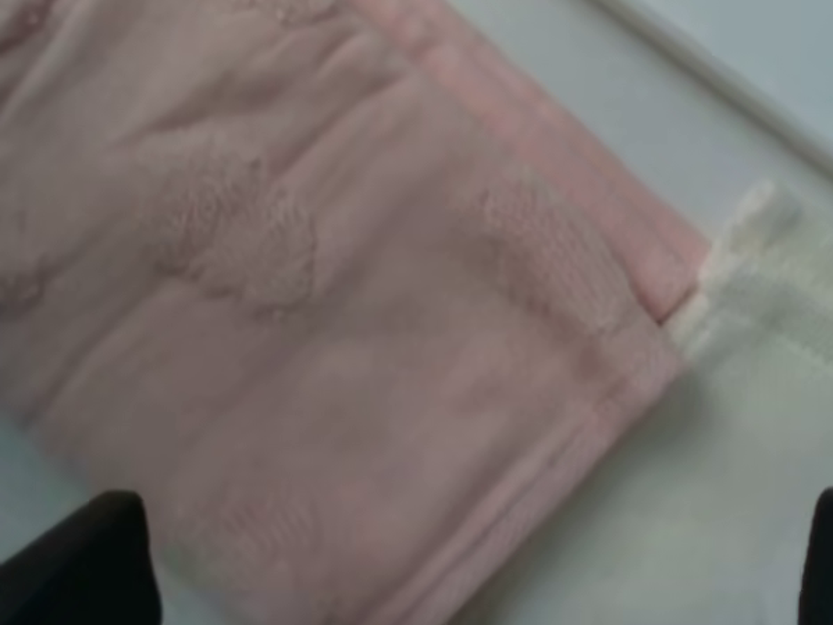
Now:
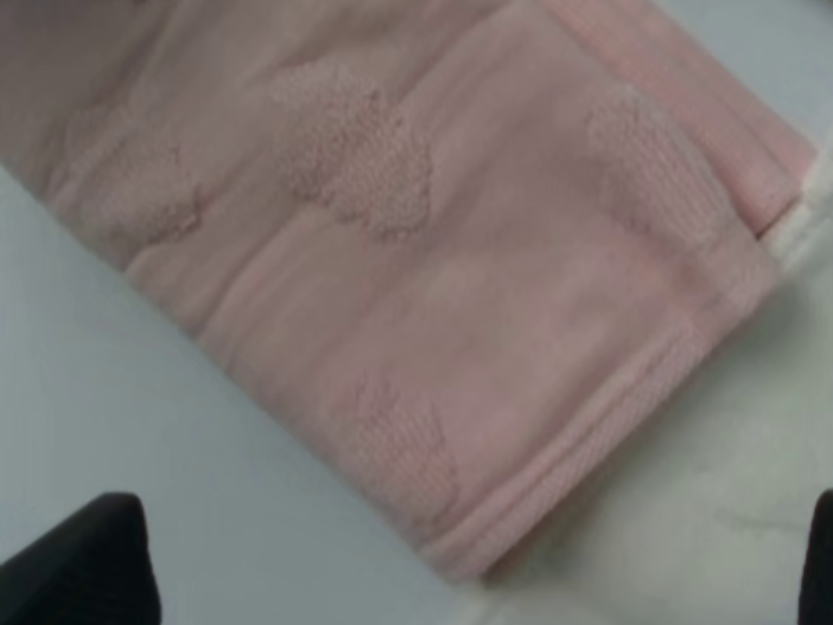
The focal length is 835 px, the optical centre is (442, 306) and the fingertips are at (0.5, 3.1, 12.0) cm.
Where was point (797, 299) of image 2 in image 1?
[699, 390]
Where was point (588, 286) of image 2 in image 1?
[484, 372]
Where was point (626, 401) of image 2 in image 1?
[527, 497]
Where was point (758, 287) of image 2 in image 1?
[663, 372]
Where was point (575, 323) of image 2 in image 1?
[470, 413]
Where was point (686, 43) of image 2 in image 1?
[578, 134]
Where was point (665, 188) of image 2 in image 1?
[565, 269]
